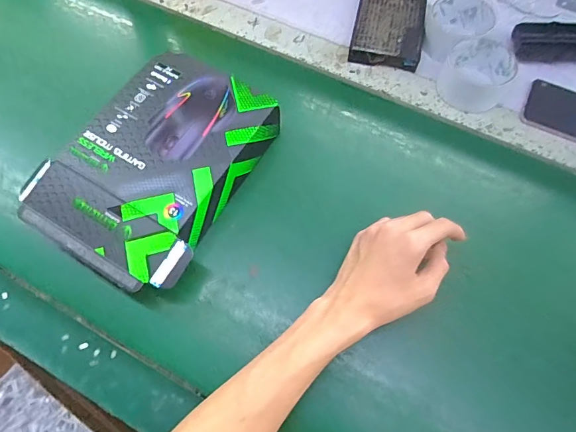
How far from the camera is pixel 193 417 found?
320 mm

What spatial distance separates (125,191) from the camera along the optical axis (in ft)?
1.29

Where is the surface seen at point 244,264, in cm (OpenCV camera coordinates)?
(-4.6, 5.1, 42.2)

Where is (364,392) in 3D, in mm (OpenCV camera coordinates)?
(74, 170, 386)

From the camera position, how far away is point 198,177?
1.306 ft

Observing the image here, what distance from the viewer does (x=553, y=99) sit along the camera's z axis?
48.7 centimetres

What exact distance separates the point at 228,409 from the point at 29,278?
25.7cm

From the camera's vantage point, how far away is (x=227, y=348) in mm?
390

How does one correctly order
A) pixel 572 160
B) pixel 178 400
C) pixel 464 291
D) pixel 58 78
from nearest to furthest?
1. pixel 178 400
2. pixel 464 291
3. pixel 572 160
4. pixel 58 78

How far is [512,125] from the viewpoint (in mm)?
478

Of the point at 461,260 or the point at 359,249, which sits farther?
the point at 461,260

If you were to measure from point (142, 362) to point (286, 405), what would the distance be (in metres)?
0.15

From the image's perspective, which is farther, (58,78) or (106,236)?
(58,78)

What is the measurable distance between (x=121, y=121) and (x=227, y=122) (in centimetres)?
11.1

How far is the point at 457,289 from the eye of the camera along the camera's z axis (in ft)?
1.38

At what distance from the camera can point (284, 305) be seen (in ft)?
1.33

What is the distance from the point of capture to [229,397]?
12.64 inches

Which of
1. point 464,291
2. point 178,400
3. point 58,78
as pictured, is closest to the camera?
point 178,400

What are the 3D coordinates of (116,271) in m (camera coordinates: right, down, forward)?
(-0.160, 0.052, 0.374)

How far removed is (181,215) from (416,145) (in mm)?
279

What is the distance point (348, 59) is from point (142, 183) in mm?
311

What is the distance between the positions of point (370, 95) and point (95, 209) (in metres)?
0.35

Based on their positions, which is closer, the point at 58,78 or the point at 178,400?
the point at 178,400
